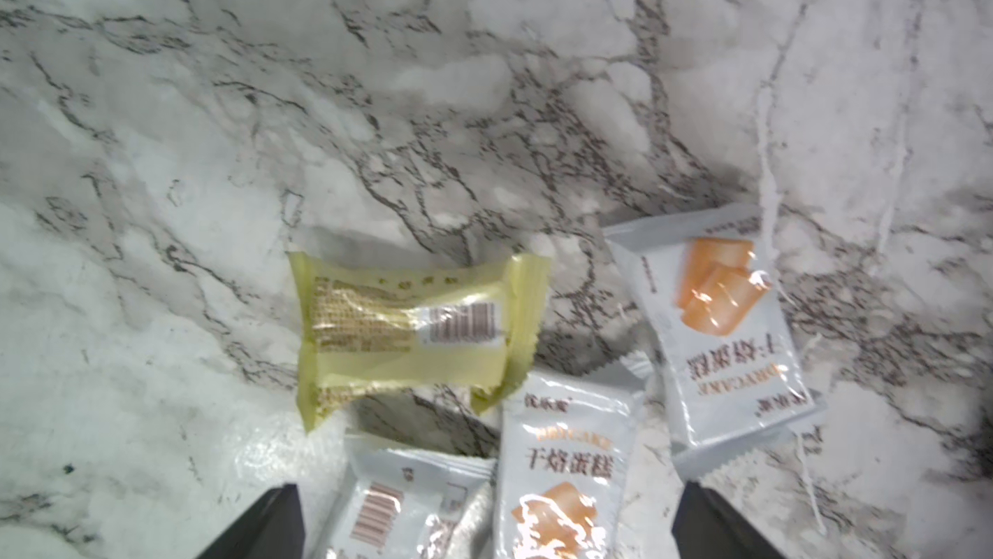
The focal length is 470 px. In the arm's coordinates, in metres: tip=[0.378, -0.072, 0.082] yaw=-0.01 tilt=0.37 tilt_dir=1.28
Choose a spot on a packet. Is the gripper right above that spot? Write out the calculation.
Packet: pixel (400, 329)
Going straight down, the gripper lands at: (463, 390)
Error right in the picture ≈ -0.020 m
Error up in the picture ≈ 0.021 m
Picture right, in the arm's axes = (cos(yaw), sin(yaw)) = (cos(-0.01), sin(-0.01)) = (1.000, -0.010)
Picture up, in the arm's axes = (-sin(yaw), cos(yaw)) = (0.010, 1.000)
Move = error right × picture right + error up × picture up = -0.020 × (1.000, -0.010) + 0.021 × (0.010, 1.000) = (-0.020, 0.021) m
Target = tip + move = (0.378, -0.072) + (-0.020, 0.021) = (0.358, -0.051) m
Length of the move = √((-0.020)² + 0.021²) = 0.029 m
Lined up (within 0.02 m)? 0.029 ≥ 0.02, so no
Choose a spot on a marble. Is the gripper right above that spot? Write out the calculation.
Marble: pixel (167, 49)
Going straight down, the gripper lands at: (463, 390)
Error right in the picture ≈ -0.093 m
Error up in the picture ≈ 0.103 m
Picture right, in the arm's axes = (cos(yaw), sin(yaw)) = (cos(-0.01), sin(-0.01)) = (1.000, -0.010)
Picture up, in the arm's axes = (-sin(yaw), cos(yaw)) = (0.010, 1.000)
Move = error right × picture right + error up × picture up = -0.093 × (1.000, -0.010) + 0.103 × (0.010, 1.000) = (-0.092, 0.104) m
Target = tip + move = (0.378, -0.072) + (-0.092, 0.104) = (0.286, 0.032) m
Length of the move = √((-0.092)² + 0.104²) = 0.139 m
Lined up (within 0.02 m)? 0.139 ≥ 0.02, so no
